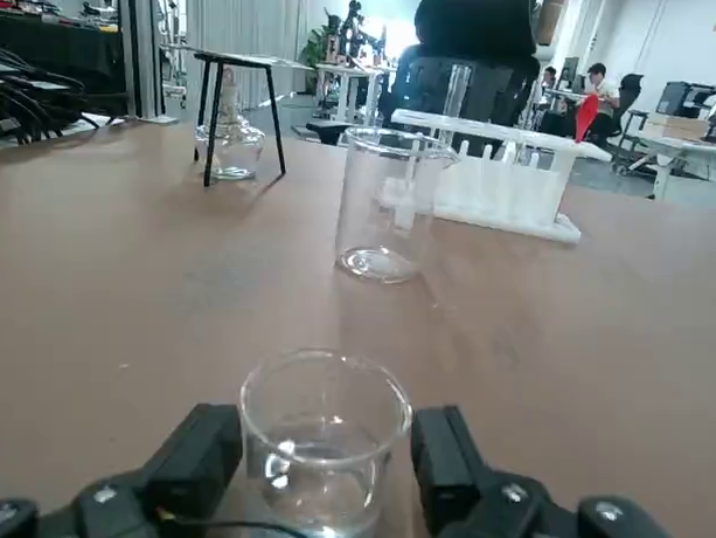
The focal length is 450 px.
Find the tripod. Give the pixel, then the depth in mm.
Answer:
(215,87), 457 mm

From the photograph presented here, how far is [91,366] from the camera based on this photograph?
213 millimetres

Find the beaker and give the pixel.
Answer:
[322,457]

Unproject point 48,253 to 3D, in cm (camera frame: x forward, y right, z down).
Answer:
(30.5, -21.1, -1.1)

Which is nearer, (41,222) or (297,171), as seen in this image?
(41,222)

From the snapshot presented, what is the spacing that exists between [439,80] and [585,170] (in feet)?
15.24

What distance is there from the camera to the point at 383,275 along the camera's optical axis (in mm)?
336

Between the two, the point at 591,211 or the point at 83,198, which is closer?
the point at 83,198

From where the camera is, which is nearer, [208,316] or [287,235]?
[208,316]

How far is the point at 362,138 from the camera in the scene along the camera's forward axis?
32.3 centimetres

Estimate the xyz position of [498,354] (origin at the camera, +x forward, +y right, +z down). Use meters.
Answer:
(0.270, 0.084, 0.052)

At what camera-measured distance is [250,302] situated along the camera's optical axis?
285 millimetres

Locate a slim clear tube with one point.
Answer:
(458, 92)

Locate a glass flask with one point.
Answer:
(233,146)

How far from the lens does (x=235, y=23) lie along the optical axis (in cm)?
495.9

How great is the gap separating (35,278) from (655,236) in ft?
2.06

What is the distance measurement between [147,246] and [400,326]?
198mm

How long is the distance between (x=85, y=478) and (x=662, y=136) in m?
2.78

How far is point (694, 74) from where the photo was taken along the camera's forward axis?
4866 mm

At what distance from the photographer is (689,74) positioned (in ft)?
16.09

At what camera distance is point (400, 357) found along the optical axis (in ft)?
0.83
